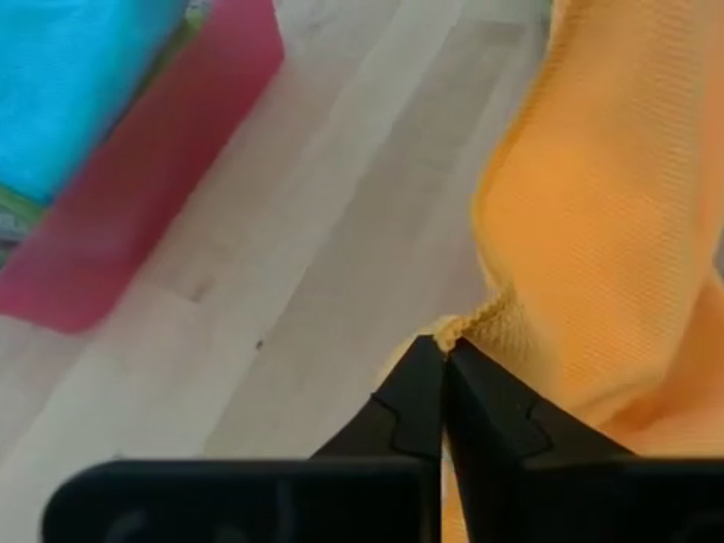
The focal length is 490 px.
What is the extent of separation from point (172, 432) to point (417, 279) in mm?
139

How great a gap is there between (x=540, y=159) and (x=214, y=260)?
0.20 metres

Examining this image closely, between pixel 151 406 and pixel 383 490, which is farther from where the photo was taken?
pixel 151 406

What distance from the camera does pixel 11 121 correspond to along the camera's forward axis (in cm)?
23.9

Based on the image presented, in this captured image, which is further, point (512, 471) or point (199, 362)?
point (199, 362)

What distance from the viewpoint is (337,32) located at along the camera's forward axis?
35.2cm

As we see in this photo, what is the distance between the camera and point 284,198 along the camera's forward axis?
291 mm

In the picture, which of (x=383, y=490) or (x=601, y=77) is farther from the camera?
(x=601, y=77)

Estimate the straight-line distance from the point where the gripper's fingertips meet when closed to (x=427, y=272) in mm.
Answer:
140

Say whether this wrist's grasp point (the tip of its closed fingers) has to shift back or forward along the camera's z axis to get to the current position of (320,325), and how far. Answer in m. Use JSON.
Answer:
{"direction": "forward", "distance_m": 0.138}

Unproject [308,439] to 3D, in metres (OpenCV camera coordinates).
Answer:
(-0.024, 0.076, 0.221)

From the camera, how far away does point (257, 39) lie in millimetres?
326

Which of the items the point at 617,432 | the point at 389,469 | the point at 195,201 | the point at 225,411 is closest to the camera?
the point at 389,469

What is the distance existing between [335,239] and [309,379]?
0.08 metres

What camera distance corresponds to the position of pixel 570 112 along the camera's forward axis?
0.429ft

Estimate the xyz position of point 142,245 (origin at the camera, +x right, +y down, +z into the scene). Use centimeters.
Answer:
(-12.6, -1.5, 29.0)

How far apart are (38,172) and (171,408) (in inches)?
4.92

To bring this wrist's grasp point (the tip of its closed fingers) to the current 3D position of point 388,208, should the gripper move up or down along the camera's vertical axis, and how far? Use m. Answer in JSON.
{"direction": "up", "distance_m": 0.055}

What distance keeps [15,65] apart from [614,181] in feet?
0.90

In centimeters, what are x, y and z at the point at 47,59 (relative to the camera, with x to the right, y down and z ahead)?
(-15.2, -10.3, 24.7)

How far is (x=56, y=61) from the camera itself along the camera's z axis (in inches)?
9.69

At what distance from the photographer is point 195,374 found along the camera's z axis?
0.25 metres

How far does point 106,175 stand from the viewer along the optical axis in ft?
0.84

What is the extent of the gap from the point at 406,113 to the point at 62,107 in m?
0.18

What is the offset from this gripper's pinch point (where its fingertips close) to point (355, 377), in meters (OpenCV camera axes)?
(-0.021, 0.030, 0.121)

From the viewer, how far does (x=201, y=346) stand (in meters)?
0.26

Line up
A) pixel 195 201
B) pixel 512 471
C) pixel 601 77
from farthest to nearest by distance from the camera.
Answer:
pixel 195 201 > pixel 601 77 > pixel 512 471
